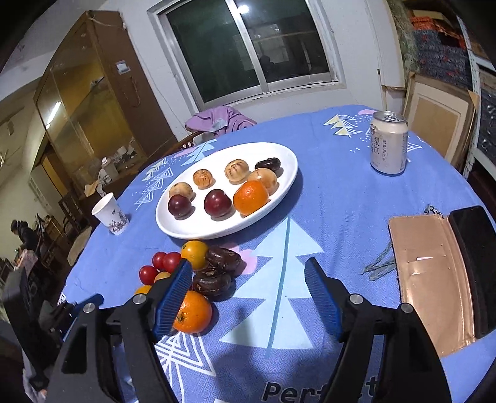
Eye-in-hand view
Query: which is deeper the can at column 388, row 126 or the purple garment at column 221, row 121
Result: purple garment
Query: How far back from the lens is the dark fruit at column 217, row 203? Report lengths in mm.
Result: 258
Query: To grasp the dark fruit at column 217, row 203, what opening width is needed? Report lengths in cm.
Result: 3.7
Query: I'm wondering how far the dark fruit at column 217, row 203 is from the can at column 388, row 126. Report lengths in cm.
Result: 26.5
